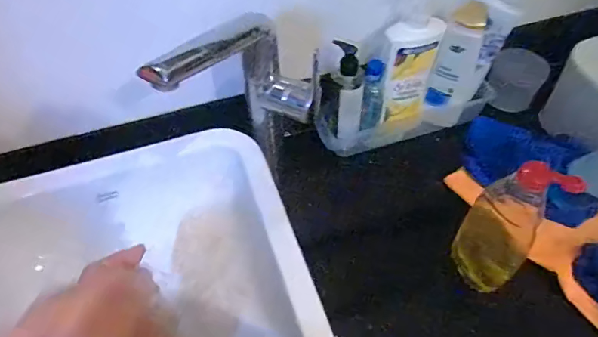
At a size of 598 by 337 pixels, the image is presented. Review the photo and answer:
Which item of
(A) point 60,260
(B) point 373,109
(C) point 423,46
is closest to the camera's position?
(A) point 60,260

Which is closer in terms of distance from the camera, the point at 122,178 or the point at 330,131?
the point at 122,178

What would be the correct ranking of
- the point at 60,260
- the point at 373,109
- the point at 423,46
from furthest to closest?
the point at 373,109 > the point at 423,46 > the point at 60,260

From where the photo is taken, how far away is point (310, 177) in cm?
73.3

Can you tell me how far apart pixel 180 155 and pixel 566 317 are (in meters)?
0.549

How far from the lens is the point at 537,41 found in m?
0.719

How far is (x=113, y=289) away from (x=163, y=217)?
0.256m

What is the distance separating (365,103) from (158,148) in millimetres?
311

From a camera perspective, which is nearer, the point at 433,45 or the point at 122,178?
the point at 122,178

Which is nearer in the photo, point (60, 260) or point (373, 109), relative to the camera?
point (60, 260)

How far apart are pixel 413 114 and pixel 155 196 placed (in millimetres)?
425

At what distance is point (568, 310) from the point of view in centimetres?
57.2

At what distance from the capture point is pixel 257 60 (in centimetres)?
48.9

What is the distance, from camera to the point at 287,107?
0.514m

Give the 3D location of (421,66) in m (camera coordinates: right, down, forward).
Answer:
(0.178, -0.148, 0.634)

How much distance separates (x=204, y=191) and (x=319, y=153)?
0.722ft

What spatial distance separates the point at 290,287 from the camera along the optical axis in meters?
0.445

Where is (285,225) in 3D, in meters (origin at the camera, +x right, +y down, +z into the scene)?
(-0.015, 0.064, 0.490)

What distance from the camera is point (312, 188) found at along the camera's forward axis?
29.10 inches

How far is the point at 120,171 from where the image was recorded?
1.817ft

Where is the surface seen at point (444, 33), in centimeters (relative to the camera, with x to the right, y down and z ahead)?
(20.9, -19.4, 62.7)

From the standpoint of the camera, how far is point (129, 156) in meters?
0.553

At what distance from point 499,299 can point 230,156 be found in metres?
0.439
